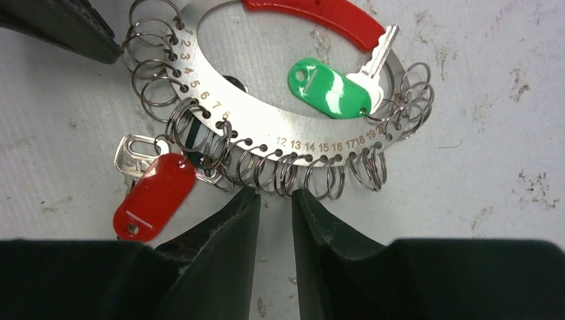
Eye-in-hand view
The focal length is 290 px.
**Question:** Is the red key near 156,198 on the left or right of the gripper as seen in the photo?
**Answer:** left

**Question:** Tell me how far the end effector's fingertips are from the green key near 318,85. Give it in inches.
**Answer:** 2.5 in

